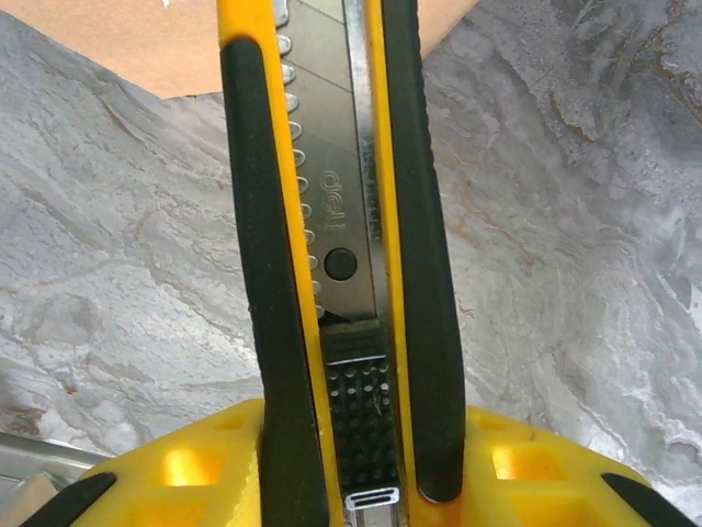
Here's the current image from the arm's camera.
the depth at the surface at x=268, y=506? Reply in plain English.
It's about 2.9 in away.
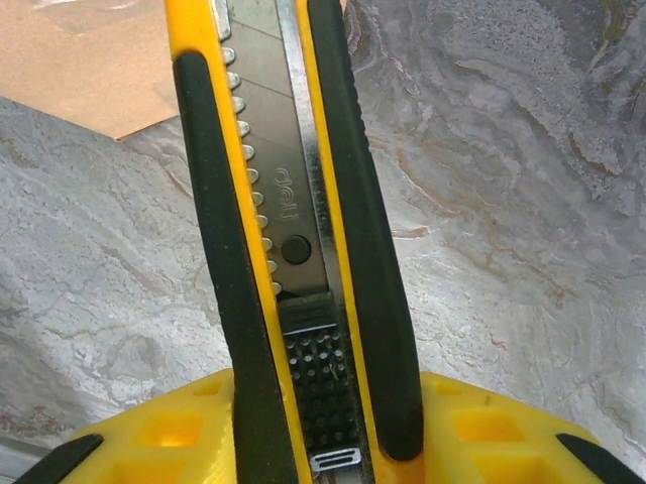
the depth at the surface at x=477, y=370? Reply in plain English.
It's about 9.7 in away.
